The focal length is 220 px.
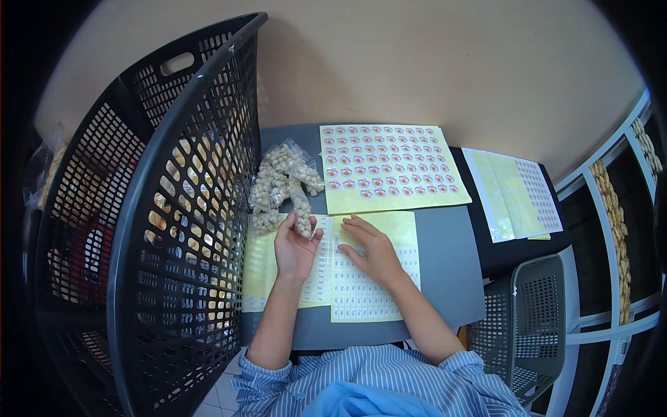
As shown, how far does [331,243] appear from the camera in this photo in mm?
391

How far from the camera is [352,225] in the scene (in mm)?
366

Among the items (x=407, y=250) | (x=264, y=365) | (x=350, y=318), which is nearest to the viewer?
(x=264, y=365)

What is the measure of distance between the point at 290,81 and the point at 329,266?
1.277 ft

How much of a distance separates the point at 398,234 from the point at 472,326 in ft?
2.180

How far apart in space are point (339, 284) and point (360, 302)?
49 mm

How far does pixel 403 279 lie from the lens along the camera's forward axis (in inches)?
12.76

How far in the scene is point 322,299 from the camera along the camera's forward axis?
348 millimetres

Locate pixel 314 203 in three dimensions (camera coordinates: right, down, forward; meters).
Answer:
(-0.059, -0.032, 0.417)

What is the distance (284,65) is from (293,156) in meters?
0.198

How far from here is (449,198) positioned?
1.433ft

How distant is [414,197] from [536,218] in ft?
1.768

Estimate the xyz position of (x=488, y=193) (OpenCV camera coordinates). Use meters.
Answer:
(0.438, -0.079, 0.543)

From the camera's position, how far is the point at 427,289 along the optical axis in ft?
1.211

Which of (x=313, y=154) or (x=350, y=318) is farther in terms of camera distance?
(x=313, y=154)

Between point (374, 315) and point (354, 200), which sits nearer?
point (374, 315)

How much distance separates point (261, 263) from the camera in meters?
0.367

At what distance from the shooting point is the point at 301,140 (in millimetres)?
479

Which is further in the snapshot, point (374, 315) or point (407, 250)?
point (407, 250)

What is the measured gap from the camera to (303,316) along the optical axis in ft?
1.112

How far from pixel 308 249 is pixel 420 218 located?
0.762 ft

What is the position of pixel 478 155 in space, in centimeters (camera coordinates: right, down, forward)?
(45.0, -21.5, 60.0)

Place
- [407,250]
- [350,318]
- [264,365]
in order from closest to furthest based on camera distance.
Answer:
[264,365]
[350,318]
[407,250]
